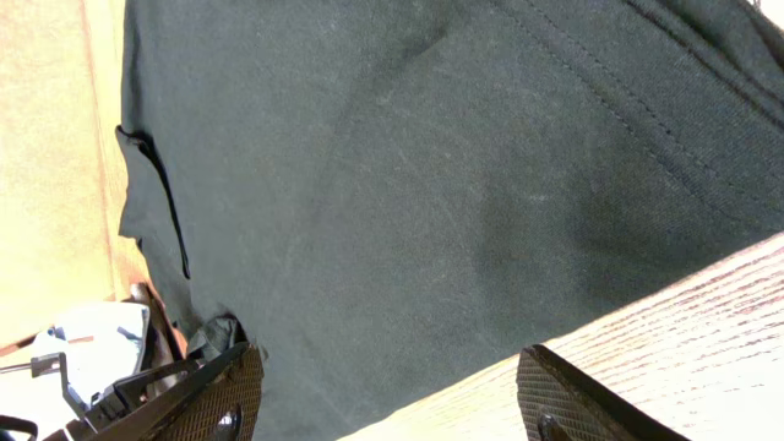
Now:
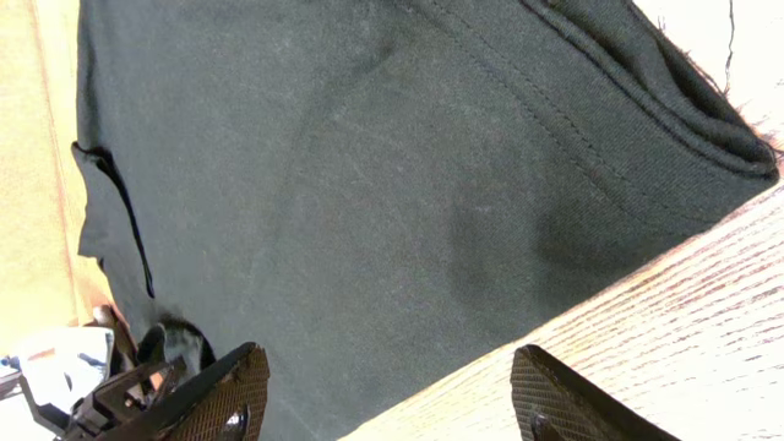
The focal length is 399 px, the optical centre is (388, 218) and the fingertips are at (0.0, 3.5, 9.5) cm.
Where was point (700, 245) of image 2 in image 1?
[780, 244]
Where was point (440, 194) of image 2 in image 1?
[490, 181]
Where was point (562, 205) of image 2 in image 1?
[631, 195]
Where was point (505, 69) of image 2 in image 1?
[571, 50]
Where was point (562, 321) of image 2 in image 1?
[614, 318]
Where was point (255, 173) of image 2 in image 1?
[295, 157]
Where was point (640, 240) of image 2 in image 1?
[718, 234]
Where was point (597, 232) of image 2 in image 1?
[669, 224]
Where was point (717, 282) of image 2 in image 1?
out of view
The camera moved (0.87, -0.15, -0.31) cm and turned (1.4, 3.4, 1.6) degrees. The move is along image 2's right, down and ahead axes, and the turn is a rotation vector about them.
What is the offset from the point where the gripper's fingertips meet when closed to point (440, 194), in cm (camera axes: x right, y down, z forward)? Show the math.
Match in image 1: (490, 181)
Lens distortion: small
Without the rotation = (490, 181) rotated by (-1.4, -3.4, -1.6) degrees = (464, 189)
Parallax in x = 464 - 440 = 24 px
Pixels from centre = 464 - 388 = 76 px
Depth = (focal length * move right - pixels from centre * move ahead) / parallax = (399 * 0.87 - 76 * (-0.31)) / 24 = (347.13 - (-23.56)) / 24 = 370.69 / 24 = 15.4 cm
Right of the camera = (x - centre x) * depth / focal length = (440 - 388) * 15.4 / 399 = 2.0 cm
Down from the camera = (y - centre y) * depth / focal length = (194 - 218) * 15.4 / 399 = -0.9 cm
Offset = (right, down, depth) - fingertips = (2.0, -0.9, 15.4) - (0.0, 3.5, 9.5) = (2.0, -4.4, 5.9) cm
If I closed now, would that point be between the fingertips? no
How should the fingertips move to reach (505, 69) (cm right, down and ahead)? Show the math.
Match in image 1: (571, 50)
Lens distortion: small
Without the rotation = (571, 50) rotated by (-1.4, -3.4, -1.6) degrees = (537, 61)
Parallax in x = 537 - 505 = 32 px
Pixels from centre = 537 - 388 = 149 px
Depth = (focal length * move right - pixels from centre * move ahead) / parallax = (399 * 0.87 - 149 * (-0.31)) / 32 = (347.13 - (-46.19)) / 32 = 393.32 / 32 = 12.3 cm
Right of the camera = (x - centre x) * depth / focal length = (505 - 388) * 12.3 / 399 = 3.6 cm
Down from the camera = (y - centre y) * depth / focal length = (69 - 218) * 12.3 / 399 = -4.6 cm
Offset = (right, down, depth) - fingertips = (3.6, -4.6, 12.3) - (0.0, 3.5, 9.5) = (3.6, -8.1, 2.8) cm
If I closed now, would that point be between the fingertips? no
